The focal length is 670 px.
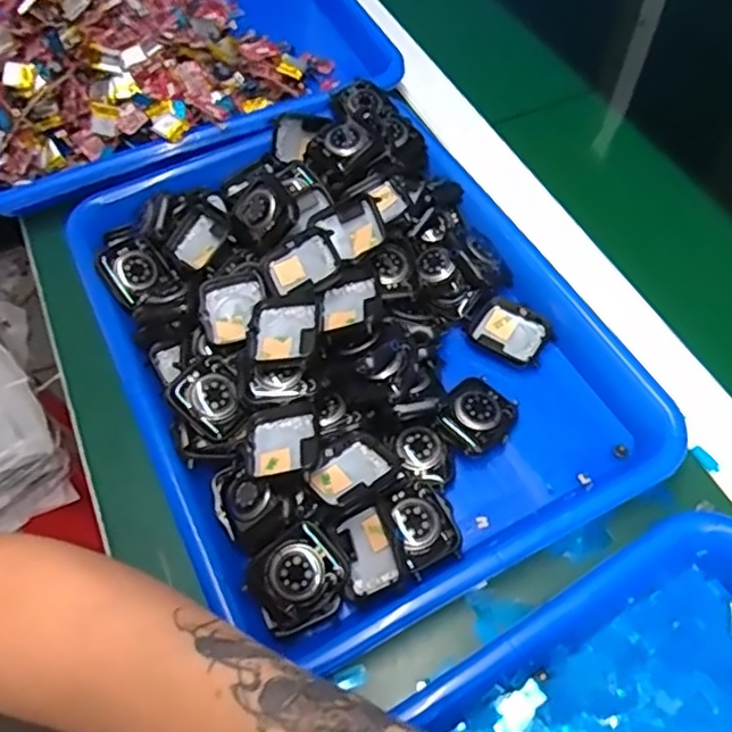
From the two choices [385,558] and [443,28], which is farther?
[443,28]

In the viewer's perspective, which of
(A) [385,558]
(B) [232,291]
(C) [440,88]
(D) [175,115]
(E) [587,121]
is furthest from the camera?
(E) [587,121]

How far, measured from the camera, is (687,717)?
11.42 inches

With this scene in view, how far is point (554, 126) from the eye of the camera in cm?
100.4

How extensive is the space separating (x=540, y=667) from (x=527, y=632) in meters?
0.021

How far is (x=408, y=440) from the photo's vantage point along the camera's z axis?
36.0 centimetres

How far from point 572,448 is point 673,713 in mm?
130

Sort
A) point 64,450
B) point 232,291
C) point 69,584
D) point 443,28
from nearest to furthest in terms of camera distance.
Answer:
1. point 69,584
2. point 232,291
3. point 64,450
4. point 443,28

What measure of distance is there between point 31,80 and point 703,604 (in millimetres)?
541

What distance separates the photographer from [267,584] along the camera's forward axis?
0.310 m

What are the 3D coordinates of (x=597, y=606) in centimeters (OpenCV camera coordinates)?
(10.4, 10.8, 30.3)

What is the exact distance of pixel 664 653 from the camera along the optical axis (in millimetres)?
305

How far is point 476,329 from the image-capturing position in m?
0.399

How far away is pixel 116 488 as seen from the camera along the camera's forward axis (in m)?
0.421

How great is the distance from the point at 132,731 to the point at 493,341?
26.4 cm

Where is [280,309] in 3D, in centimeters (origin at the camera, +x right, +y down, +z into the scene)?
(-4.7, -3.1, 36.6)

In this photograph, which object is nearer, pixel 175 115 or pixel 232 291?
pixel 232 291

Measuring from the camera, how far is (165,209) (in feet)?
1.375

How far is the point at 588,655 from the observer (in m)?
0.305

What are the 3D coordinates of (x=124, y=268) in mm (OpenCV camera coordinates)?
(-144, -58, 402)

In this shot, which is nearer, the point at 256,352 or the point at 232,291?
the point at 256,352

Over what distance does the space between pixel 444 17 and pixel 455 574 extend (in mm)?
729
